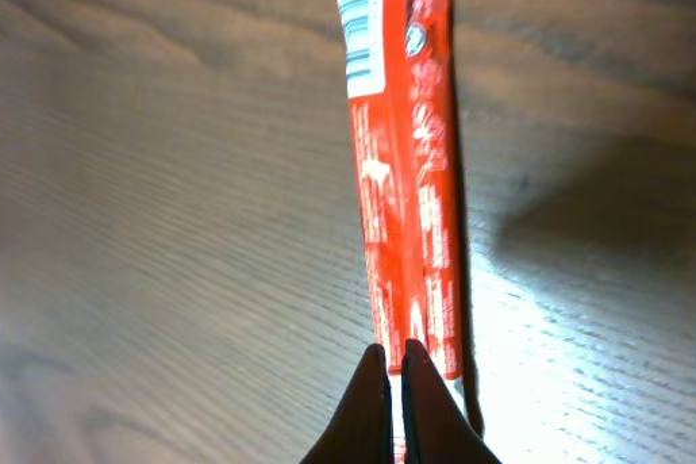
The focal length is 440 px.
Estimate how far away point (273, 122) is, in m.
0.154
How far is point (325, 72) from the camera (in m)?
0.141
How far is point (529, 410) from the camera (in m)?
0.127
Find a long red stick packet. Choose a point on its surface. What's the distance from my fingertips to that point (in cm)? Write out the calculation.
Where the fingertips would meet: pixel (384, 379), depth ≈ 9.5 cm
Long red stick packet: pixel (393, 8), depth ≈ 11.6 cm
Forward = object depth - fingertip depth = 11.6 - 9.5 = 2.1 cm
Right of the fingertips ≈ 0.3 cm
Down from the fingertips ≈ -9.0 cm
Distance = √(forward² + right² + down²) = √(2.1² + 0.3² + (-9.0)²) = 9.2 cm
